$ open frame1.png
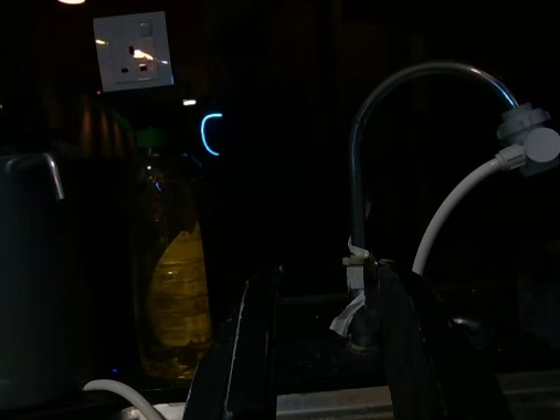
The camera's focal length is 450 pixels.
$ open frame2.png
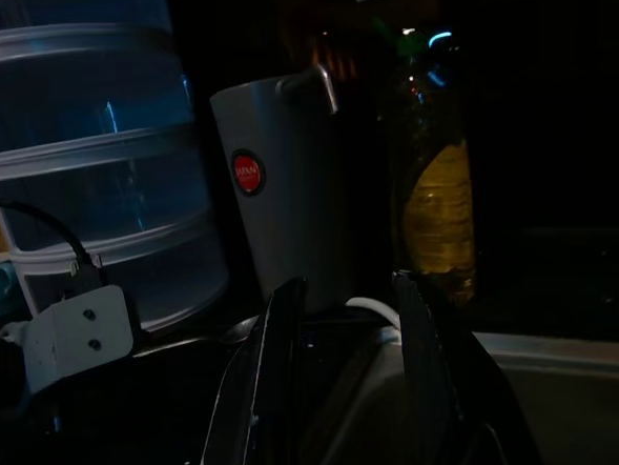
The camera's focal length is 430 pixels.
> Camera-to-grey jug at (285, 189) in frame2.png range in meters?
around 0.401 metres
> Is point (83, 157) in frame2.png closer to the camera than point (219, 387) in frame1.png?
no
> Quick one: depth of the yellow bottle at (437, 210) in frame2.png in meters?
around 0.404 metres
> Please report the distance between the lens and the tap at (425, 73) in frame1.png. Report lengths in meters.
around 0.390 metres
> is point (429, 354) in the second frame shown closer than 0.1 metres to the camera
yes
